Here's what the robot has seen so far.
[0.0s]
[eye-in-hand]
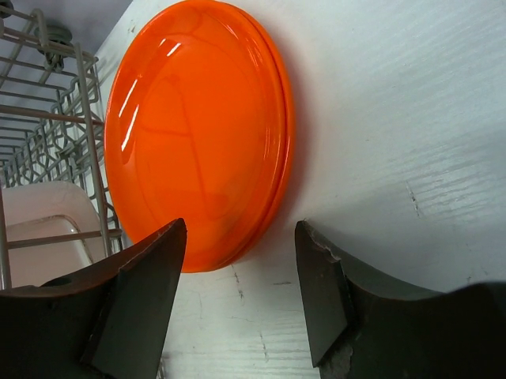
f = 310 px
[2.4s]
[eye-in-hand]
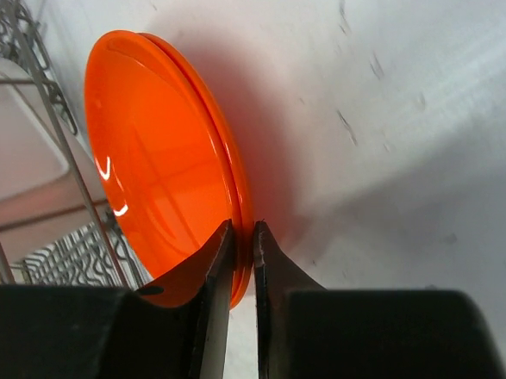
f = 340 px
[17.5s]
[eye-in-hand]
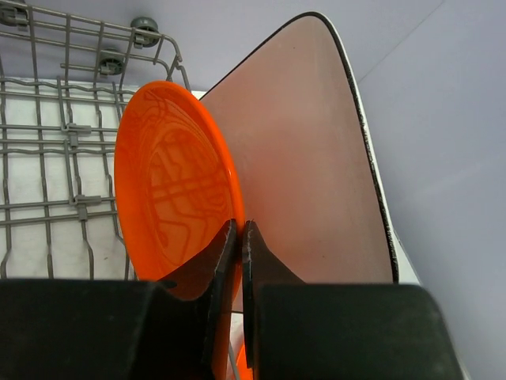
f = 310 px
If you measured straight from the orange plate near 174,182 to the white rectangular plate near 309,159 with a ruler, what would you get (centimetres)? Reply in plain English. The distance is about 9.0 centimeters.
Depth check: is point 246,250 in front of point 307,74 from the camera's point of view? Yes
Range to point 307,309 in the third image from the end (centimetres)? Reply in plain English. About 12.0 centimeters.
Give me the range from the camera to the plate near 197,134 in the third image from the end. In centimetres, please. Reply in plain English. Maybe 18.0 centimeters.
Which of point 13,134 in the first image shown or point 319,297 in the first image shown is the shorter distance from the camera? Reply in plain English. Should be point 319,297 in the first image shown.
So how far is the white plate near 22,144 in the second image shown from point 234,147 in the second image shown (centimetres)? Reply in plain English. The distance is about 17.6 centimeters.
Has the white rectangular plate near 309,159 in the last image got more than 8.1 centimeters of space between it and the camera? Yes
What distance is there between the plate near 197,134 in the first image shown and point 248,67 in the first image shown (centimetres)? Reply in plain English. About 5.1 centimeters, straight-line.
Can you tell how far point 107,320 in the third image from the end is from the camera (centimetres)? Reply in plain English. It's roughly 7.0 centimeters from the lens.
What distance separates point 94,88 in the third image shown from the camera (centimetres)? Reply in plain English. About 36.2 centimeters from the camera.
